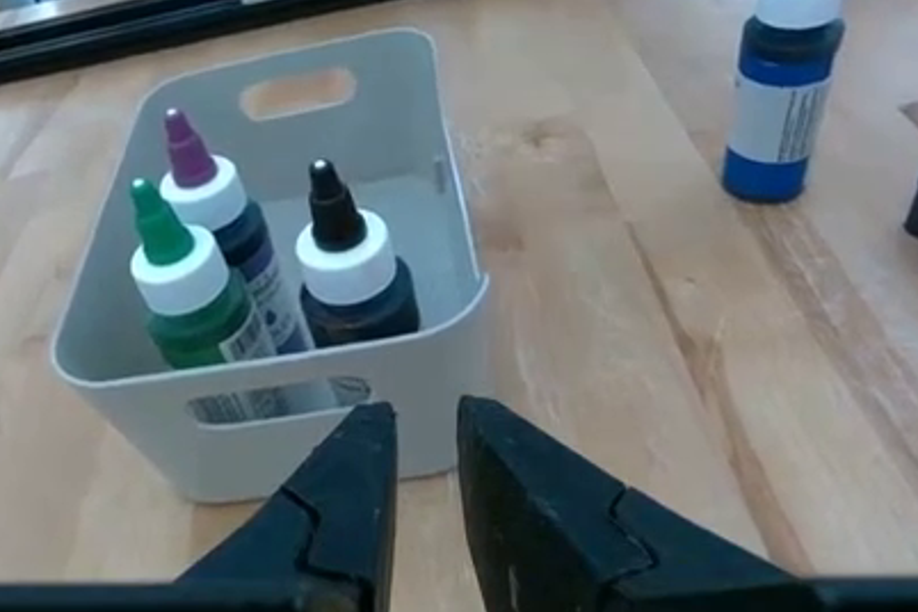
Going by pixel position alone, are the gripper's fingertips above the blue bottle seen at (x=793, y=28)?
no

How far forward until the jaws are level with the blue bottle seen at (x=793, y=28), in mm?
about 192 millimeters

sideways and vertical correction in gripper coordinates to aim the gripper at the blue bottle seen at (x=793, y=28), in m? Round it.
0.15 meters right; 0.05 meters up

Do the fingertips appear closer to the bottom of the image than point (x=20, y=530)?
no

